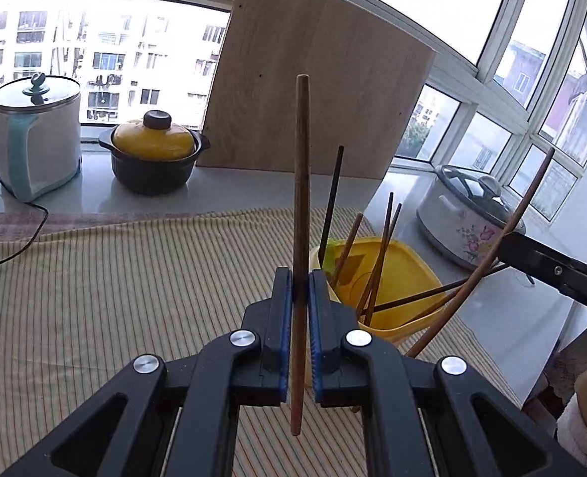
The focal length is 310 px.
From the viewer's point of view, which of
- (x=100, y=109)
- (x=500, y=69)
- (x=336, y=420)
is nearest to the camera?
(x=336, y=420)

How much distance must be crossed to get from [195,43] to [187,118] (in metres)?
0.173

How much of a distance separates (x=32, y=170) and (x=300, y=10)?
54.0 centimetres

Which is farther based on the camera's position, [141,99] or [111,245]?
[141,99]

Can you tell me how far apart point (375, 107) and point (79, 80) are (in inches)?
27.22

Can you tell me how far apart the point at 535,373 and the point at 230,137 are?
0.802 metres

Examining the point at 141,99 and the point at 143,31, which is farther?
the point at 141,99

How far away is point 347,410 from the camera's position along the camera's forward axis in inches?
12.21

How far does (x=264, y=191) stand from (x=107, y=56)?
43.4 centimetres

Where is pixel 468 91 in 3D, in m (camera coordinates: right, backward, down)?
(0.628, -0.879, -0.505)

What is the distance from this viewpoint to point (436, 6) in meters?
0.674

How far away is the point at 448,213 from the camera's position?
0.600 metres

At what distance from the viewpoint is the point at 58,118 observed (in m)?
0.326

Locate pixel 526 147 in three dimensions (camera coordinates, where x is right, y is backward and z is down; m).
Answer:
(1.434, -1.445, -0.506)

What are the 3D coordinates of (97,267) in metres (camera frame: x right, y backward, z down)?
(-0.244, -0.331, 0.044)

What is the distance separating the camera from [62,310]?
0.268 metres

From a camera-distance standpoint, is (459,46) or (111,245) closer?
(111,245)

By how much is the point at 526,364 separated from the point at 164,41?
0.976 meters

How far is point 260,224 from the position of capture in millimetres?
516

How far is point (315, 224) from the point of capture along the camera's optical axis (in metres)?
0.567

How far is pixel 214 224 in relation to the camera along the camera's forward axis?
0.473 metres

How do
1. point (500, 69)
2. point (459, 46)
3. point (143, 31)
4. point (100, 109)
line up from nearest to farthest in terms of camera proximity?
point (143, 31), point (100, 109), point (459, 46), point (500, 69)

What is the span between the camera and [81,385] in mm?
222
